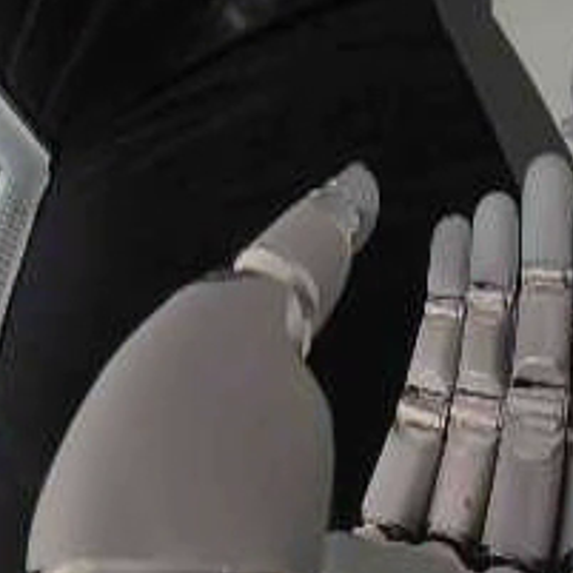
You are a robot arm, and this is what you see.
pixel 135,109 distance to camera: 147.0 cm.
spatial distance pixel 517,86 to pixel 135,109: 145.7 cm.
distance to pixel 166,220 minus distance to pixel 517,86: 80.6 cm.
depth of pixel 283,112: 111.8 cm.
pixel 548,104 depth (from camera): 28.1 cm.
